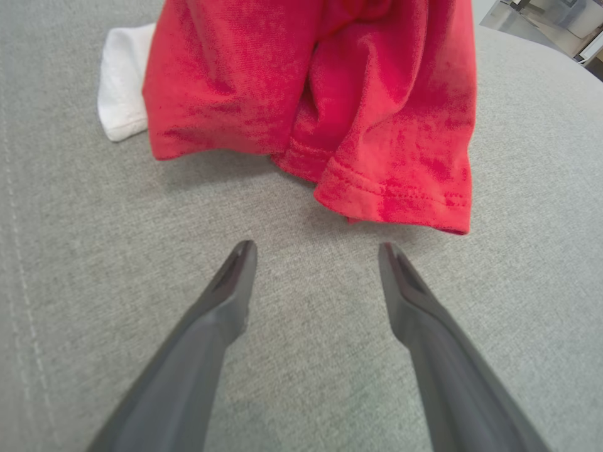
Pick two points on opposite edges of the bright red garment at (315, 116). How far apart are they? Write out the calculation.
Actual size ≈ 13.0 cm
Endpoints: (148, 116), (474, 116)
Size in pixels = 474 - 148 = 326 px
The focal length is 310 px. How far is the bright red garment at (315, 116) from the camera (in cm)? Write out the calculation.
Distance = focal length · actual size / size in pixels = 310 · 13.0 / 326 = 12.4 cm
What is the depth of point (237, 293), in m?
0.088
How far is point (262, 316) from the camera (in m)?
0.116
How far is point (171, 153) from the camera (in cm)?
11.2
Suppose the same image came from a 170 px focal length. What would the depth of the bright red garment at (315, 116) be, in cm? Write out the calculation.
Distance = focal length · actual size / size in pixels = 170 · 13.0 / 326 = 6.8 cm
